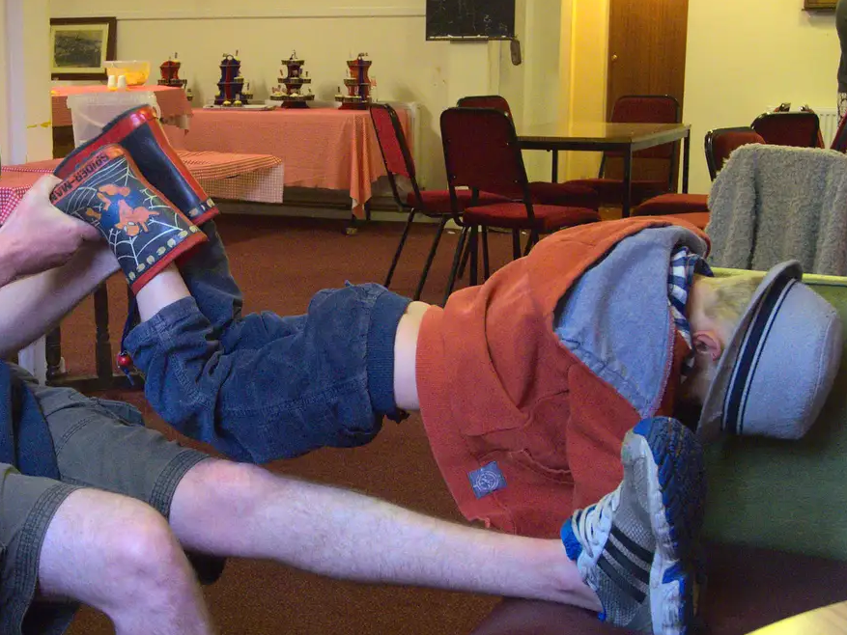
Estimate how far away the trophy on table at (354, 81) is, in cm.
765.6
